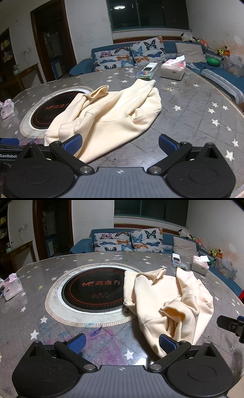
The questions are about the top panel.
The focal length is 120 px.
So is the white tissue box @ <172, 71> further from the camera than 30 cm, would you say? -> yes
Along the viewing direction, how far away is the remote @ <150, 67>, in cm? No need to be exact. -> 57 cm
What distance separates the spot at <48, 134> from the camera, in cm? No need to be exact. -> 20 cm
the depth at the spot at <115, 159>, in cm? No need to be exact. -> 19 cm
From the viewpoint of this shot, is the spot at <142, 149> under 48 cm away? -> yes
